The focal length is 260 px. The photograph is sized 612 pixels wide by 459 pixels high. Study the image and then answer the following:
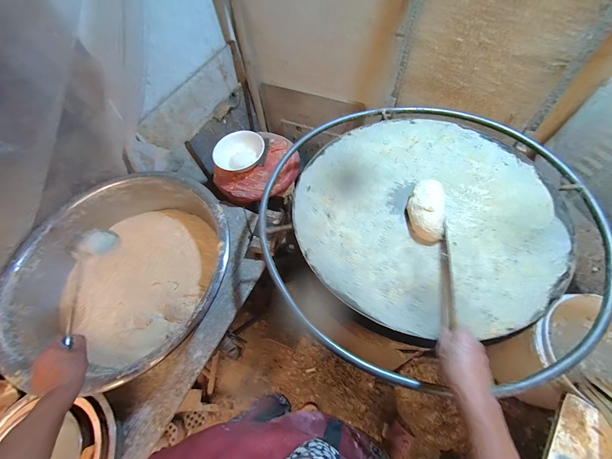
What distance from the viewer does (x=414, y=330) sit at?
50.6 cm

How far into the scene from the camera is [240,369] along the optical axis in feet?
4.17

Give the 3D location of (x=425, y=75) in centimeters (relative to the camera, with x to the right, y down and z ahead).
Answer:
(41.0, -53.0, 89.5)

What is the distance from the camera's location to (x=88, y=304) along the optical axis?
763mm

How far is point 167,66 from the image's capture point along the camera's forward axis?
0.88 meters

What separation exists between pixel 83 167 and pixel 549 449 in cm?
135.3

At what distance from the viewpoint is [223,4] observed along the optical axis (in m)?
0.97

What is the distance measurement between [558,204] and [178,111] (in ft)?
3.97

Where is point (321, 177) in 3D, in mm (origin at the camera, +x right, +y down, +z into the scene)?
(43, -146, 728)

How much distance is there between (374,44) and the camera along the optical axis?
929mm

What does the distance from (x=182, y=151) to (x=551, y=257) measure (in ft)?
3.94

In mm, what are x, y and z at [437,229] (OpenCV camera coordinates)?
(286, 0, 569)

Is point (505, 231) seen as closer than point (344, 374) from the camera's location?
Yes

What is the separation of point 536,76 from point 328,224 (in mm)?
771

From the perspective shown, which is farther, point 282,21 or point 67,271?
point 282,21

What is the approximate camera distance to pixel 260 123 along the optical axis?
133.6cm

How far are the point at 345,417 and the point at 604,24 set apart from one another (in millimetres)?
1502

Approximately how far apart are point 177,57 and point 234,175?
449 millimetres

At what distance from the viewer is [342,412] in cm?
114.7

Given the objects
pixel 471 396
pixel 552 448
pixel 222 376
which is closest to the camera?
pixel 471 396

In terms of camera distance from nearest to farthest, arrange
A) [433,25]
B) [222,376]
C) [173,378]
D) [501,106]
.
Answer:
[173,378], [433,25], [501,106], [222,376]

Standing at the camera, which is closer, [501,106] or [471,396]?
[471,396]

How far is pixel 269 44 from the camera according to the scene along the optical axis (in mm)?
1072
